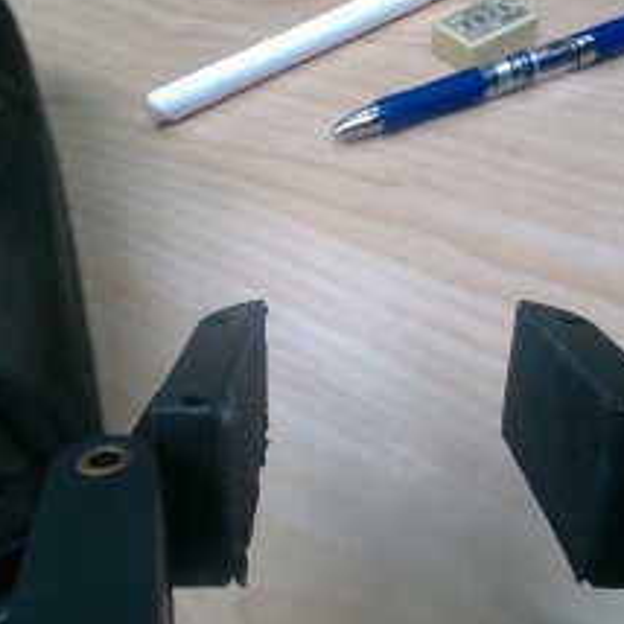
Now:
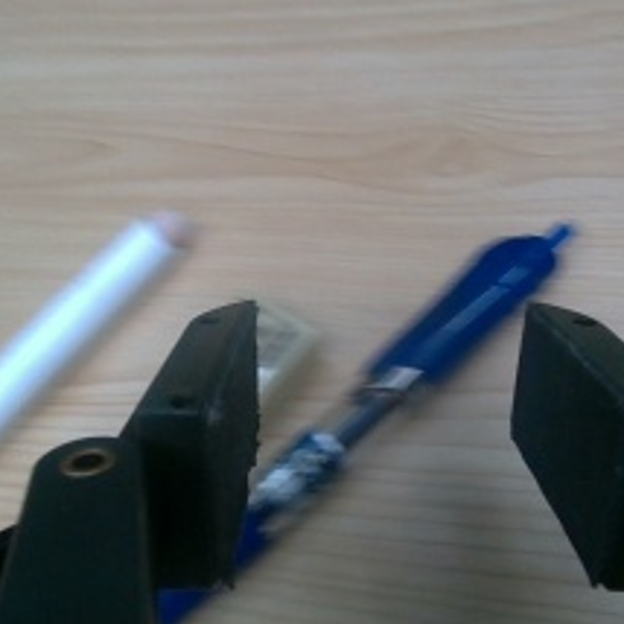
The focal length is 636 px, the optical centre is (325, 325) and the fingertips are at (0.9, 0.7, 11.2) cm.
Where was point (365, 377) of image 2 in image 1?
[564, 37]
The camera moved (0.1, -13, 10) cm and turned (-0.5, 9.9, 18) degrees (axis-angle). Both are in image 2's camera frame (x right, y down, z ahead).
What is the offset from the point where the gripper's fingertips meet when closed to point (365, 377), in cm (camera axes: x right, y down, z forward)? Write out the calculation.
In image 1: (564, 37)
Lens distortion: small
With the camera's turn undone = (564, 37) rotated by (0.5, -9.9, -18) degrees = (351, 0)
Parallax in y = 0 - 377 = -377 px
Pixels from centre = 0 - 325 = -325 px
Depth = (focal length * move down - pixels from centre * move ahead) / parallax = (636 * (-13) - (-325) * 10) / (-377) = (-8268 - (-3250)) / (-377) = -5018 / (-377) = 13.3 cm
Right of the camera = (x - centre x) * depth / focal length = (365 - 325) * 13.3 / 636 = 0.8 cm
Down from the camera = (y - centre y) * depth / focal length = (377 - 325) * 13.3 / 636 = 1.1 cm
From the fingertips = (right, down, depth) - fingertips = (0.8, 1.1, 13.3) - (0.9, 0.7, 11.2) = (-0.1, 0.4, 2.1) cm
If I closed now, would that point be between the fingertips? no
